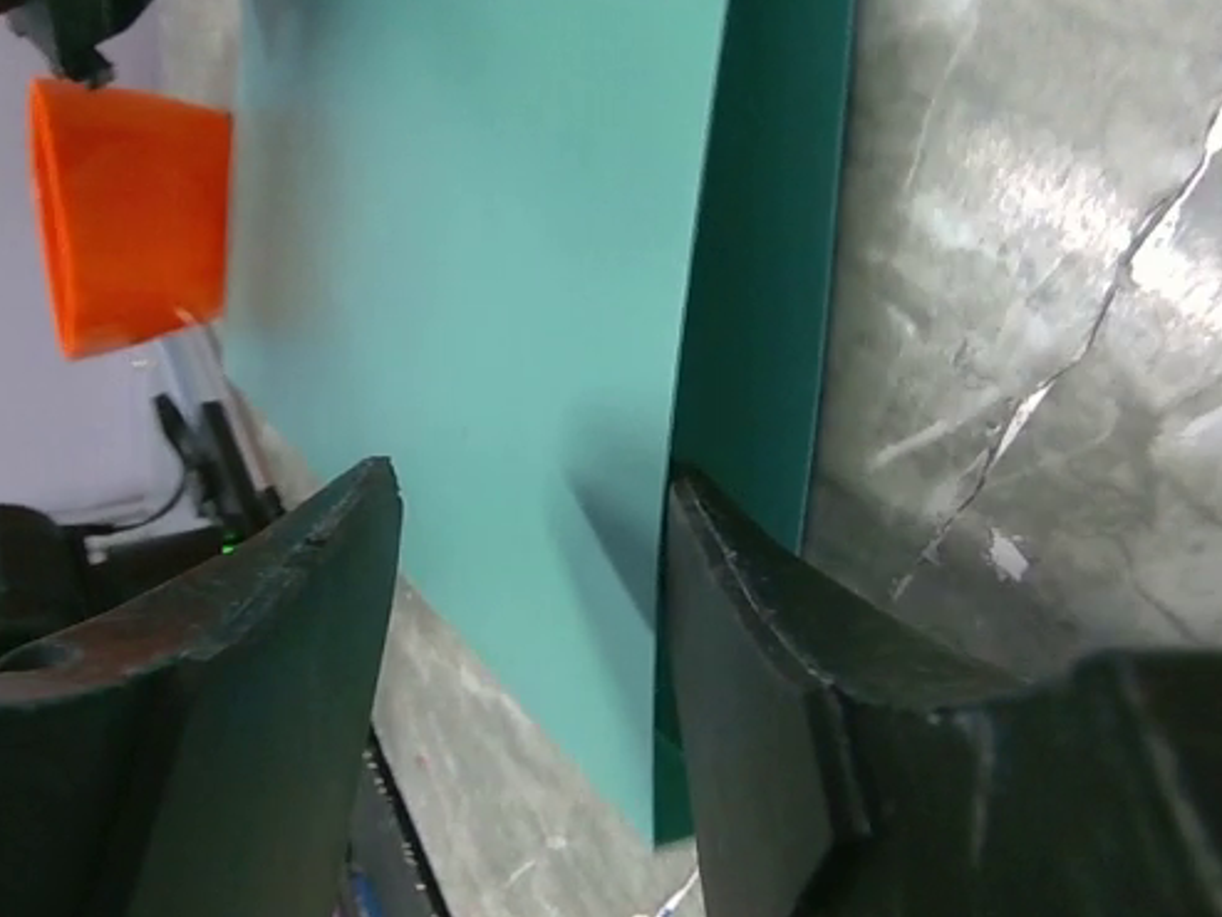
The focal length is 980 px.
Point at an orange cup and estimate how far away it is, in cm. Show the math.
Position in the image: (130, 162)
Edge pixels: (131, 90), (131, 343)
Apparent size = 343 - 90 = 253 px
True size ≈ 10.3 cm
Distance = focal length · true size / apparent size = 980 · 10.3 / 253 = 39.9 cm
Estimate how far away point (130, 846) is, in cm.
6.1
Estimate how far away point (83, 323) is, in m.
0.380
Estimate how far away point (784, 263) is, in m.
0.142
